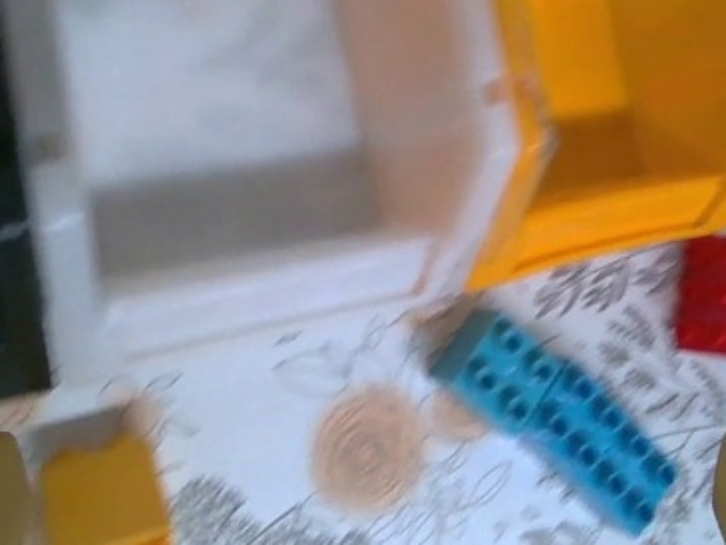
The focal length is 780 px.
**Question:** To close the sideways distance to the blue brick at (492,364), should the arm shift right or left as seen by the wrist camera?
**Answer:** Right

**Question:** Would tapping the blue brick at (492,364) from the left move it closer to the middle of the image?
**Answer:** No

